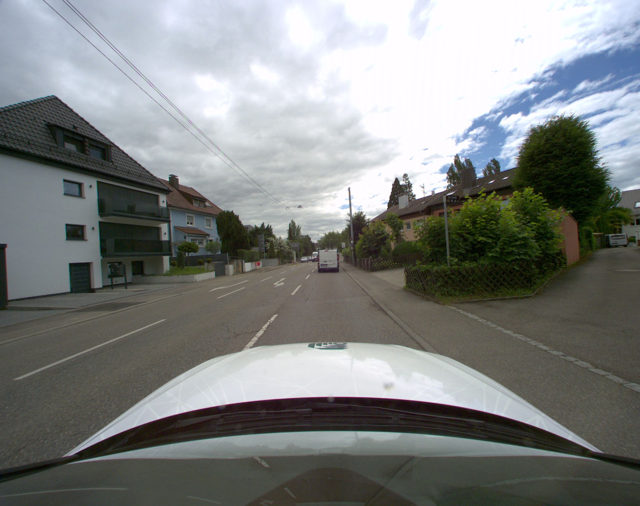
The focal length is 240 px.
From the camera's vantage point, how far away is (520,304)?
18.7 ft

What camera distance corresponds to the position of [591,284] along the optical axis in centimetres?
695

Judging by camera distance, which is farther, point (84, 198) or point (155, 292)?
point (84, 198)

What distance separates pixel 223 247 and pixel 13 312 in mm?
20077

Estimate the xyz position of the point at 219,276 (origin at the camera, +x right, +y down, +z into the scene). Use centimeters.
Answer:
(-900, 209, 2047)

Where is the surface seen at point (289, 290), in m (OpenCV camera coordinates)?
(-1.54, 1.67, 10.38)

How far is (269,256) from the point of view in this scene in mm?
42896

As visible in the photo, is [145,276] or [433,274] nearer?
[433,274]

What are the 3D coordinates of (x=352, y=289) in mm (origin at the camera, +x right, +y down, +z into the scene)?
(1214, 1610, 10225)

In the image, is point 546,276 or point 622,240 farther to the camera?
point 622,240

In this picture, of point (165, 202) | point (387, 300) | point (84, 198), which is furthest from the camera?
point (165, 202)

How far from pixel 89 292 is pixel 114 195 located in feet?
21.5

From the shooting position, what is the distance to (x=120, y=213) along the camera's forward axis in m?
15.8

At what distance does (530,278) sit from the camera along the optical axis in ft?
22.2

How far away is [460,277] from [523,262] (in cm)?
187

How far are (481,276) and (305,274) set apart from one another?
13843 mm

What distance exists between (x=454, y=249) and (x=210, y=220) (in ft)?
105

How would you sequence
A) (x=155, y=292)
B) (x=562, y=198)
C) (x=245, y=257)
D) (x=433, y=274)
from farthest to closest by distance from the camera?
1. (x=245, y=257)
2. (x=562, y=198)
3. (x=155, y=292)
4. (x=433, y=274)

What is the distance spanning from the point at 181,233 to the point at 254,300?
23062 mm

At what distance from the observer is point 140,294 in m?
11.7

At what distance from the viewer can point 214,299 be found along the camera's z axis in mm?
9212

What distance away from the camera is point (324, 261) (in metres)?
19.9

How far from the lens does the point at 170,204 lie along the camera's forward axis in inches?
1028
